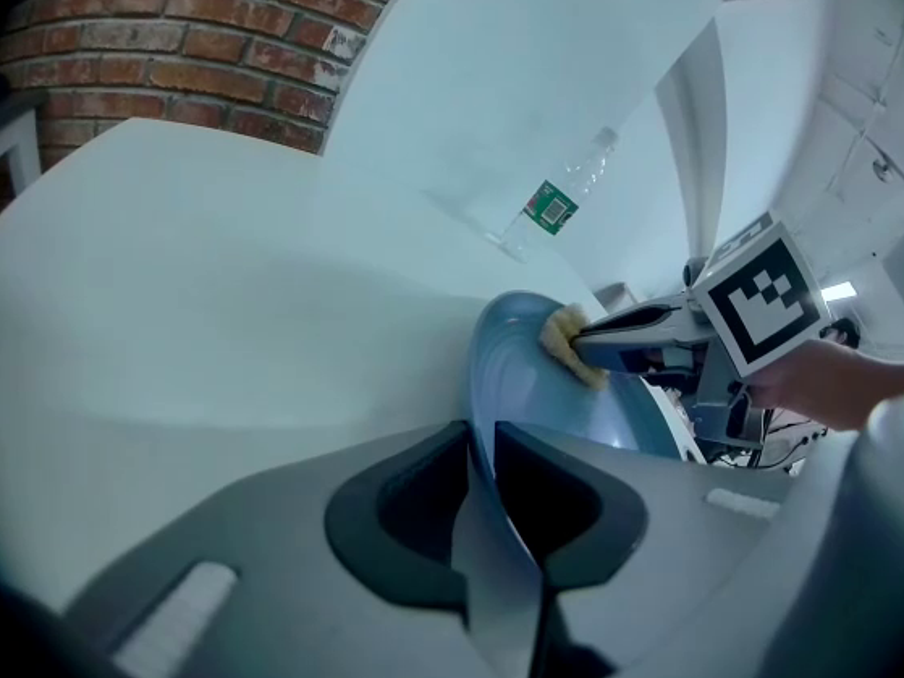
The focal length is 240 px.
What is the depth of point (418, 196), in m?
0.316
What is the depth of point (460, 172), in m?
0.335
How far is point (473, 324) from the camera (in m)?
0.202
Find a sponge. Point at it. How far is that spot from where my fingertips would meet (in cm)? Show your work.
Where the fingertips would meet: pixel (493, 424), depth ≈ 11.0 cm
Sponge: pixel (563, 339), depth ≈ 22.1 cm
Ahead = object depth - fingertip depth = 22.1 - 11.0 = 11.1 cm
Right of the fingertips ≈ 7.3 cm
Down from the fingertips ≈ -2.8 cm
Straight-line distance = sqrt(ahead^2 + right^2 + down^2) = sqrt(11.1^2 + 7.3^2 + (-2.8)^2) = 13.6 cm
